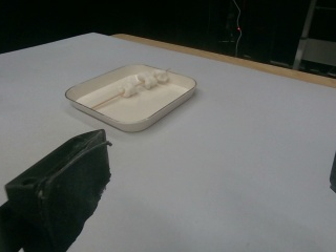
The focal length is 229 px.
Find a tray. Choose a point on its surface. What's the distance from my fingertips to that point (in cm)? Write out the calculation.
Where the fingertips would meet: at (214, 139), depth ≈ 11.2 cm
Tray: at (131, 123), depth ≈ 26.2 cm
Forward = object depth - fingertip depth = 26.2 - 11.2 = 15.0 cm
Right of the fingertips ≈ -8.2 cm
Down from the fingertips ≈ -0.9 cm
Straight-line distance = √(forward² + right² + down²) = √(15.0² + (-8.2)² + (-0.9)²) = 17.1 cm
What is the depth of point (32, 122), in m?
0.293
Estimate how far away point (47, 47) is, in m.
0.556
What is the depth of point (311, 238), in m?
0.170
